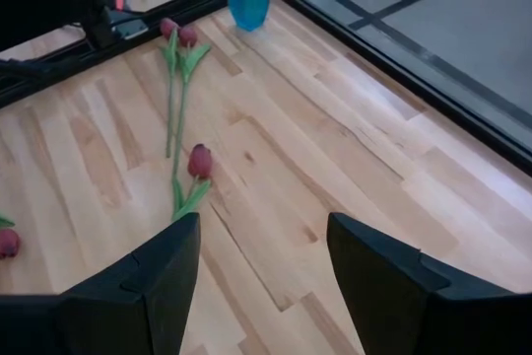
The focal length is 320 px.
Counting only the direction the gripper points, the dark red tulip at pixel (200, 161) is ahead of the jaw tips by 0.32 metres.
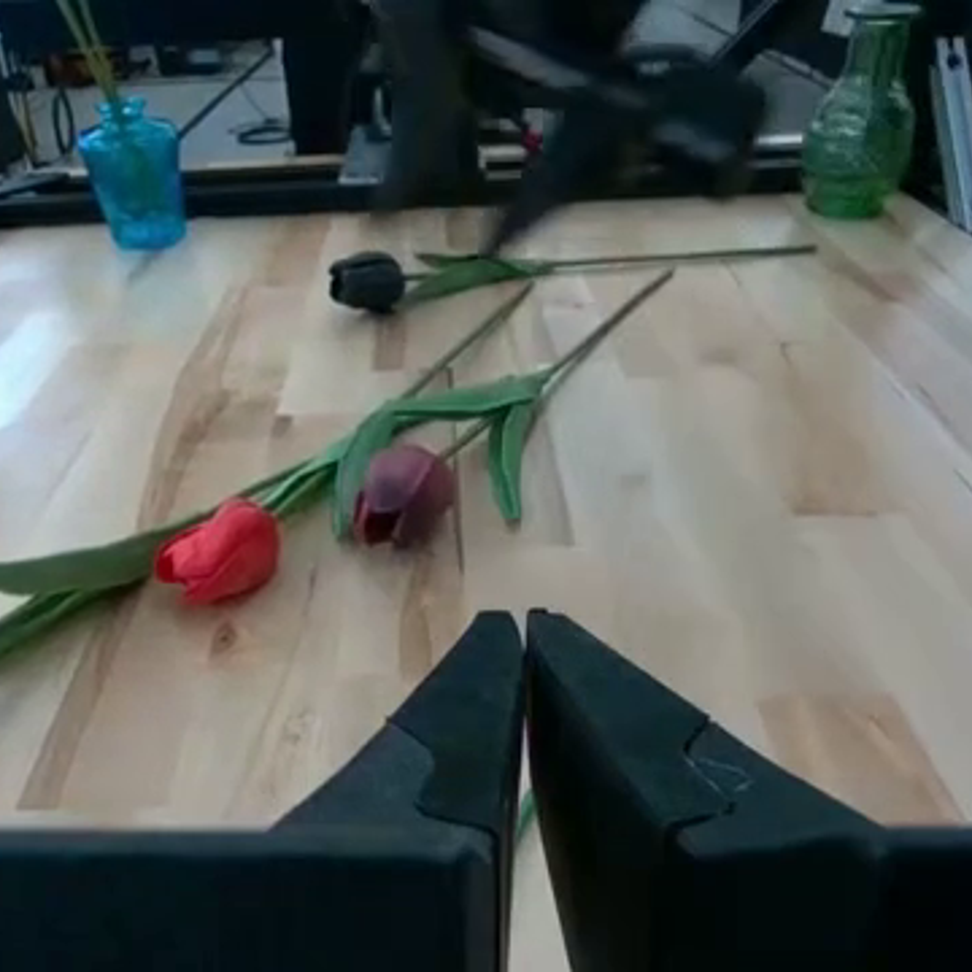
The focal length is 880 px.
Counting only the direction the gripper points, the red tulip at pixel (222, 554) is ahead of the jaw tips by 0.19 metres.
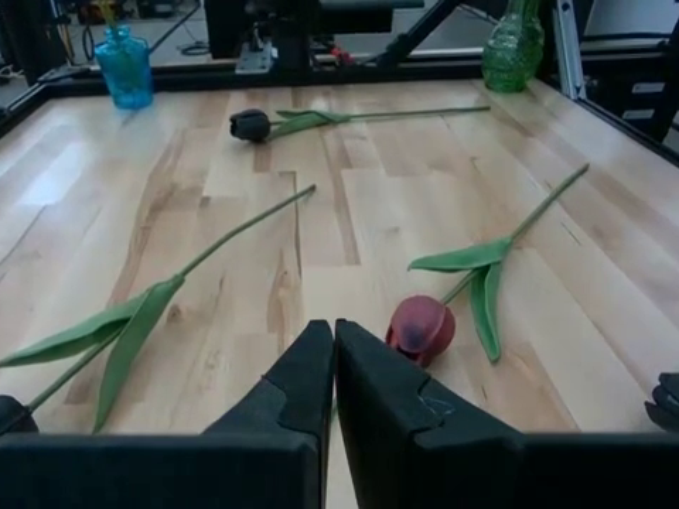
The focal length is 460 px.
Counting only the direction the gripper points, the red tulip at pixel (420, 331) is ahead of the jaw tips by 0.12 metres.
